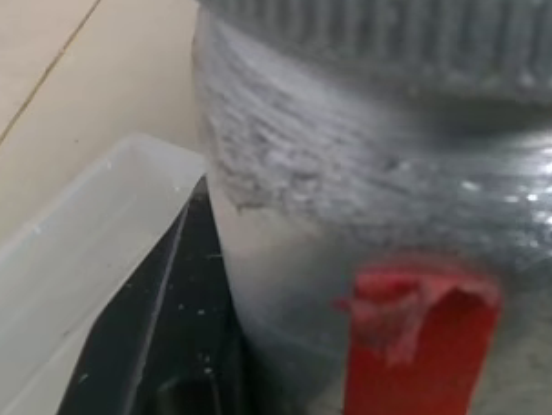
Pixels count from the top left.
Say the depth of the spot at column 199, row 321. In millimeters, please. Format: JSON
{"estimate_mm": 66}

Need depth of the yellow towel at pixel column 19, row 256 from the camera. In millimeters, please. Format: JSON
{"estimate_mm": null}

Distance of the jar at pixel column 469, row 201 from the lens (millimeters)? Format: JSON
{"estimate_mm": 51}

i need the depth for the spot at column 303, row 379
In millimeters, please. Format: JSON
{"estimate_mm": 62}

